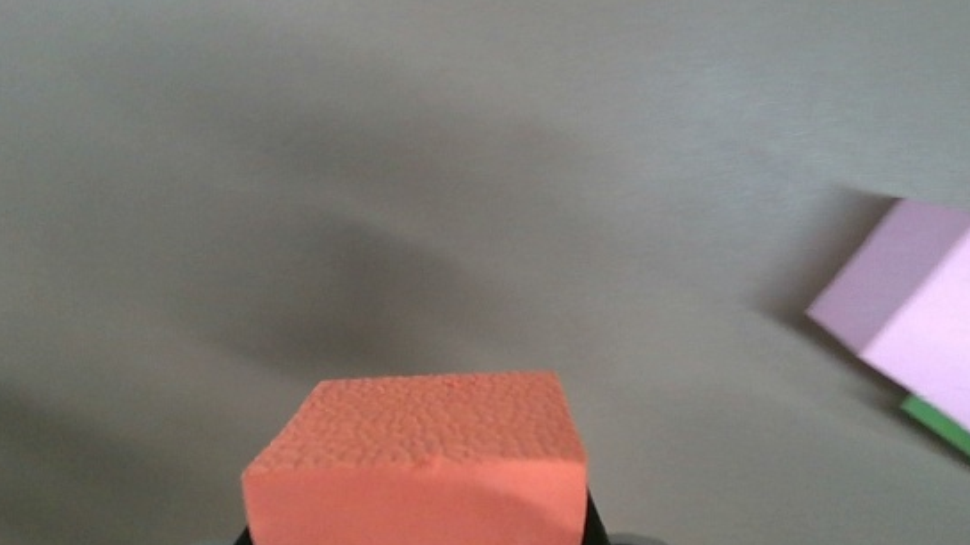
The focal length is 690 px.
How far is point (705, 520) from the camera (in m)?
0.320
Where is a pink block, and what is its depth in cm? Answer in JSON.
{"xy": [935, 303], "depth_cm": 23.6}
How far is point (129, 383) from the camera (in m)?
0.345
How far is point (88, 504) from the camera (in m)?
0.360
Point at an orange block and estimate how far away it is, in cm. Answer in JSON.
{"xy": [417, 503], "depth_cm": 11.9}
